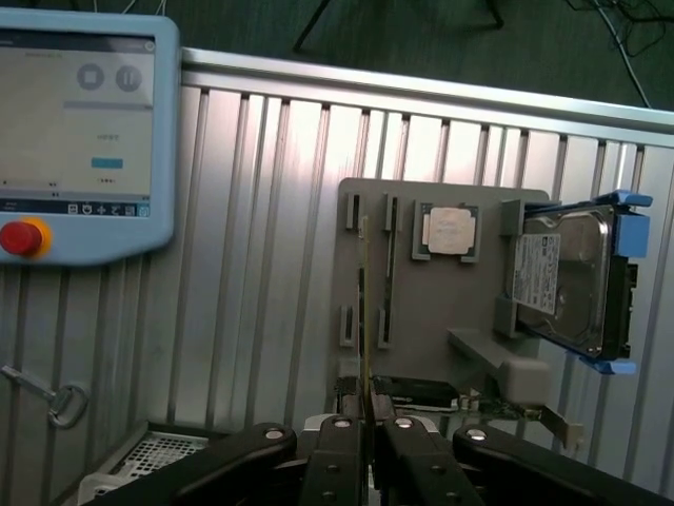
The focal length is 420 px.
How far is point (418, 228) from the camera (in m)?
0.39
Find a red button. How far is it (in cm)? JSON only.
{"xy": [19, 237], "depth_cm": 35.0}
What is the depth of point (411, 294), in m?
0.40
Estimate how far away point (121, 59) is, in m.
0.37
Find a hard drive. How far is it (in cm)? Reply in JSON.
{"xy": [574, 279], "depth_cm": 28.6}
